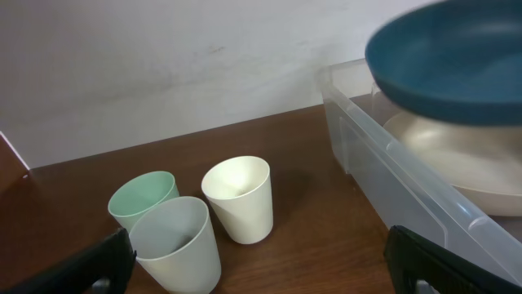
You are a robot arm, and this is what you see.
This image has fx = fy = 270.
| TCP lateral offset to the container seen at 446,228 | 121 millimeters to the right. |
| distance camera to the container seen at 446,228 | 171 millimeters. |
